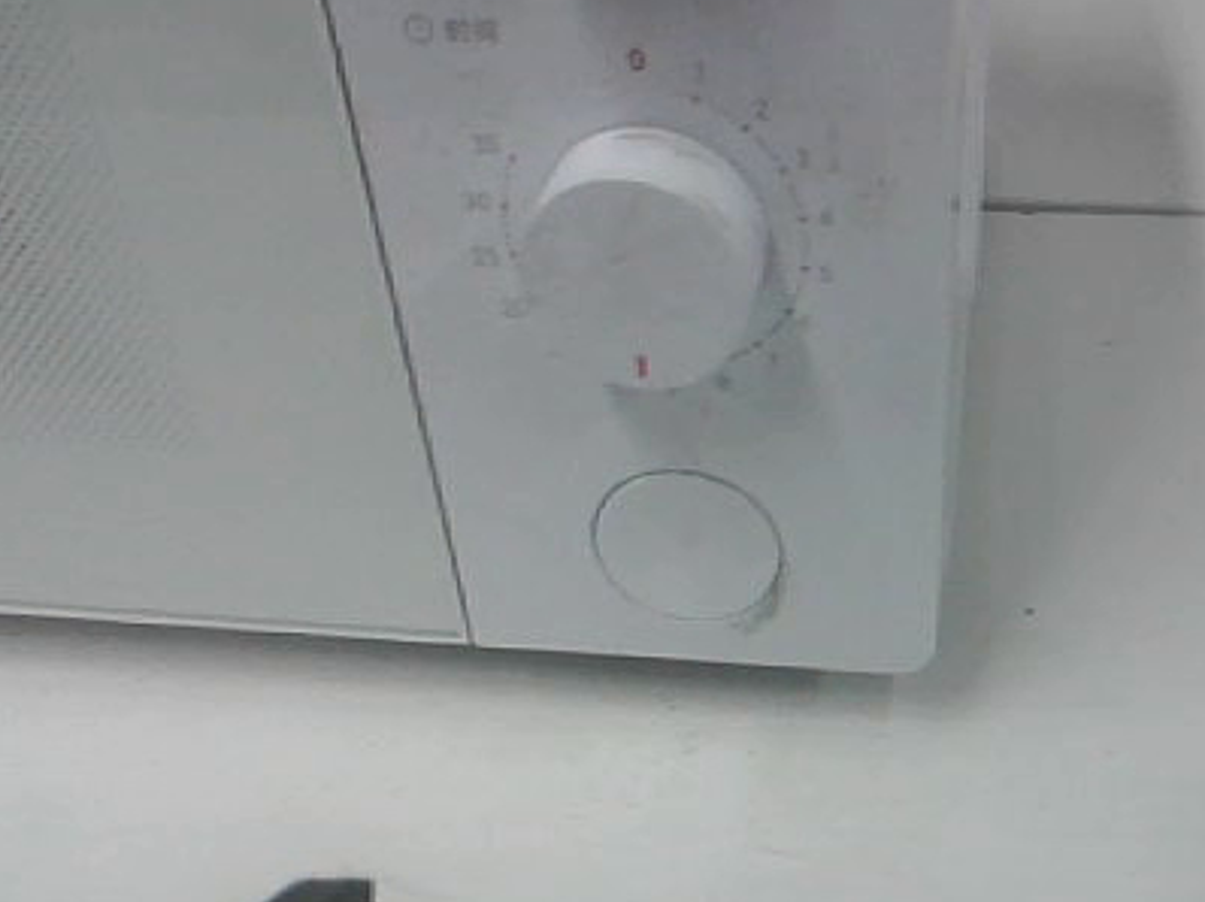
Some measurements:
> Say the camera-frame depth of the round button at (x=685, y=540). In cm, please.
roughly 27.8 cm
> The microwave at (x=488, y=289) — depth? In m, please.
roughly 0.252 m
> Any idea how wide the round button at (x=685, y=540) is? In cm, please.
roughly 3.4 cm
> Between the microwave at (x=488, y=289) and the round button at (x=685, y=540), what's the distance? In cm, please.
roughly 5.8 cm
